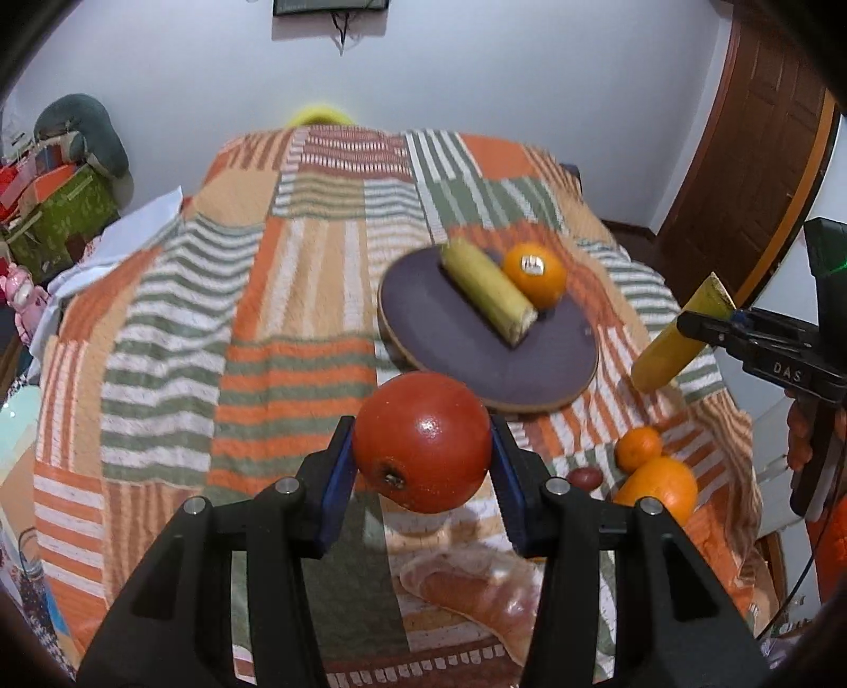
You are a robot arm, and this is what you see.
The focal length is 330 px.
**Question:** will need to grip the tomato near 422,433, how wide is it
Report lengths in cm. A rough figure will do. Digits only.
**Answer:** 4

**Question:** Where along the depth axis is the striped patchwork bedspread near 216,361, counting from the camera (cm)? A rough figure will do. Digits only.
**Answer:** 20

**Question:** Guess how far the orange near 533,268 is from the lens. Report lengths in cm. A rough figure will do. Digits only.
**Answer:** 25

